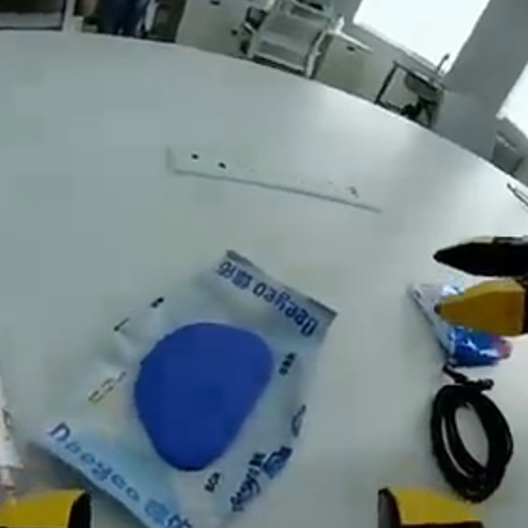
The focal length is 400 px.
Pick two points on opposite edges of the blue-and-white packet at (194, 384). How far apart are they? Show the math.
Physical span ≈ 13.6 cm
Edges: (121, 323), (287, 462)
Span in the image = √((287 - 121)² + (462 - 323)²) = 217 px
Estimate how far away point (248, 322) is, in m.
0.29
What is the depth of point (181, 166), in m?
0.41
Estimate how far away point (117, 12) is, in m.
1.88
